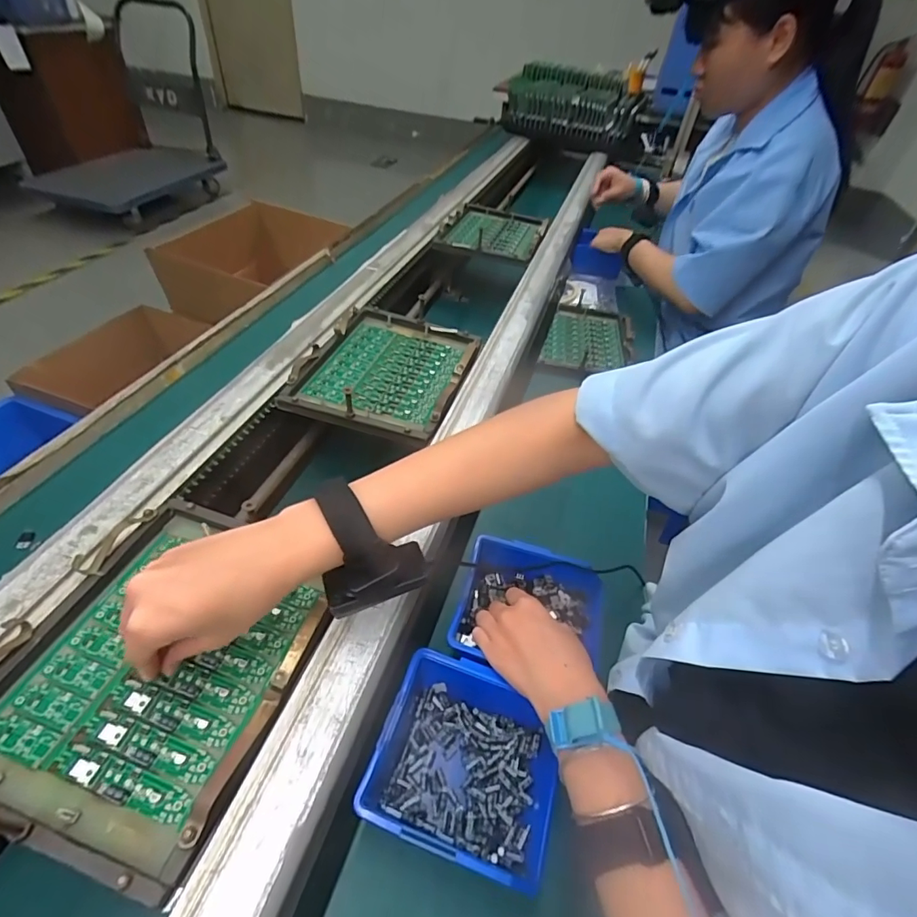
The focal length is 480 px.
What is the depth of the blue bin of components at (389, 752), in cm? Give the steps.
Edge pixels: (379, 736), (553, 807)
True size ≈ 14.5 cm
Size in the image = √((553 - 379)² + (807 - 736)²) = 188 px
Distance from the camera = focal length · true size / size in the image = 480 · 14.5 / 188 = 37.0 cm
